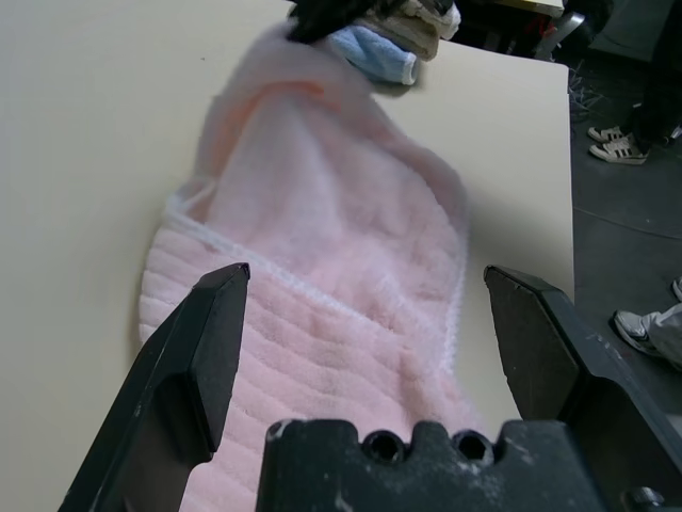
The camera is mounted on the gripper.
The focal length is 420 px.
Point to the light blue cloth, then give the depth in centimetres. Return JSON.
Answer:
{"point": [372, 53], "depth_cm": 47.5}
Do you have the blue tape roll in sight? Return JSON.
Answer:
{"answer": false}
